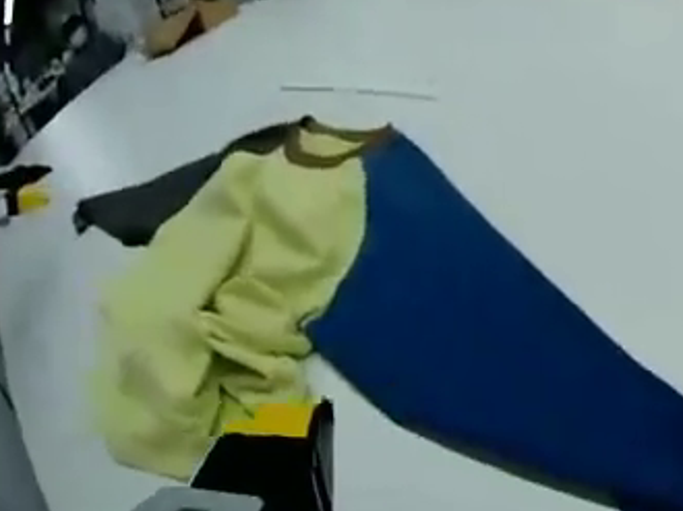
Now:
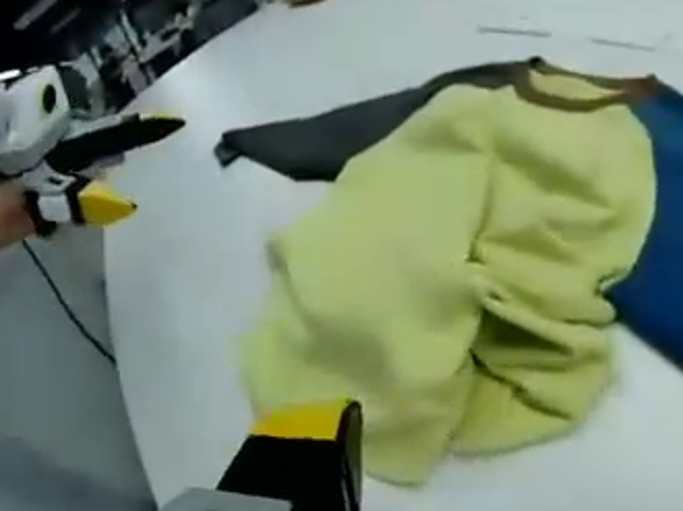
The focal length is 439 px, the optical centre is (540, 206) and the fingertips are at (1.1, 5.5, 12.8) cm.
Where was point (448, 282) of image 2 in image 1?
[186, 327]
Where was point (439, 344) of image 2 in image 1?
[185, 373]
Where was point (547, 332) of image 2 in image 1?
[251, 362]
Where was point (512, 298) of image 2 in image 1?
[229, 338]
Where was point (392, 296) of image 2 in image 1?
[158, 338]
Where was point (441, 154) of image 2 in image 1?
[215, 218]
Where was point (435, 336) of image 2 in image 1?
[182, 367]
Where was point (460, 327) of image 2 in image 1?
[197, 360]
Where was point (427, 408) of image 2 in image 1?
[181, 422]
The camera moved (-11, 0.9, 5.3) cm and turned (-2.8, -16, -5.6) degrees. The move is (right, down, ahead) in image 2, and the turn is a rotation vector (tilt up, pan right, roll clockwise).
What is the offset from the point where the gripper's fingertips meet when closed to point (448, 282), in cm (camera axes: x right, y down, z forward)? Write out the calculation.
In image 1: (186, 327)
Lens distortion: too large to triangulate
Estimated depth ≈ 18.7 cm
Right of the camera ≈ -4.1 cm
Down from the camera ≈ 3.3 cm
Offset = (right, down, depth) - fingertips = (-4.1, 3.3, 18.7) - (1.1, 5.5, 12.8) = (-5.2, -2.2, 5.9) cm
If I closed now, would that point be between the fingertips? no
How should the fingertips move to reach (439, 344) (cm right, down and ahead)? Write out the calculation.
In image 1: (185, 373)
Lens distortion: too large to triangulate
Estimated depth ≈ 17.5 cm
Right of the camera ≈ -4.2 cm
Down from the camera ≈ 5.8 cm
Offset = (right, down, depth) - fingertips = (-4.2, 5.8, 17.5) - (1.1, 5.5, 12.8) = (-5.3, 0.3, 4.7) cm
If I closed now, would that point be between the fingertips? no
